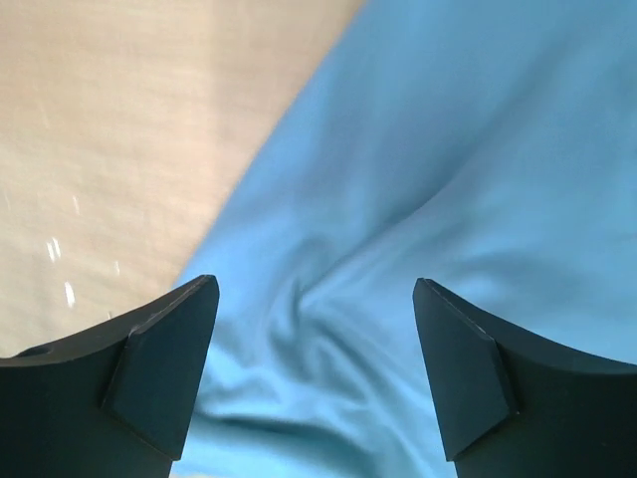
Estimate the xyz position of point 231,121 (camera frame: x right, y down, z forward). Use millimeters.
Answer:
(-55, -72, 241)

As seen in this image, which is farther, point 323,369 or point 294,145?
point 323,369

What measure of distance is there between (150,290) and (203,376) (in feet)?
0.263

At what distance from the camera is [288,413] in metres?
0.262

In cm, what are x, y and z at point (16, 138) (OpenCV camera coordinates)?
(-24.1, -7.9, 30.5)

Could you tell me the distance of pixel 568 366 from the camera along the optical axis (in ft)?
0.211

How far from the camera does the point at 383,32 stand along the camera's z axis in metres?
0.186

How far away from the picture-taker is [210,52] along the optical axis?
0.758ft

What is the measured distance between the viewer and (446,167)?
0.587 ft

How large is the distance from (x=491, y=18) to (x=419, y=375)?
0.595 ft

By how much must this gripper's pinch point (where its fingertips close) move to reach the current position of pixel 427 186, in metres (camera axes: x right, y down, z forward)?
(0.053, -0.042, 0.034)

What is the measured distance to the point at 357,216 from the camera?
0.205 meters

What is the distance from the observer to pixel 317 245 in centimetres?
22.2

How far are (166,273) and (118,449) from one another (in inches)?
9.11

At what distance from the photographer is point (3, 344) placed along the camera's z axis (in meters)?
0.405

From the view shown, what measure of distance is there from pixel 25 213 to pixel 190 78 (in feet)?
0.685

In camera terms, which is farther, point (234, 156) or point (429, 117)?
point (234, 156)

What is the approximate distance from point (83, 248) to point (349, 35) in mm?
269

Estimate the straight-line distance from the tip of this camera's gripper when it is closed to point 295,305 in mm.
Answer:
88

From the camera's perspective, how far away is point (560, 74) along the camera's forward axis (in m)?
0.152

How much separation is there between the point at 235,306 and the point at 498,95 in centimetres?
19.6

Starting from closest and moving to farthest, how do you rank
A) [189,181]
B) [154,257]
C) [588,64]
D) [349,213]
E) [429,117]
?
[588,64] < [429,117] < [349,213] < [189,181] < [154,257]

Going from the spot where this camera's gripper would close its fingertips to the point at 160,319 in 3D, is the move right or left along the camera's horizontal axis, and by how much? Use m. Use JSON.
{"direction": "left", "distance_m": 0.037}

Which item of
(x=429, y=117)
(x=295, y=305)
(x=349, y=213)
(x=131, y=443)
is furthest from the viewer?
(x=295, y=305)

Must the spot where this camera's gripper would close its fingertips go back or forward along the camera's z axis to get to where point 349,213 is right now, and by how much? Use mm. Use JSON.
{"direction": "forward", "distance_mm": 58}

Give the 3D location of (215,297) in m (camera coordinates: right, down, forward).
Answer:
(-0.040, 0.023, 0.150)

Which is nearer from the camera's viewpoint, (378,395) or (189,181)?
(378,395)
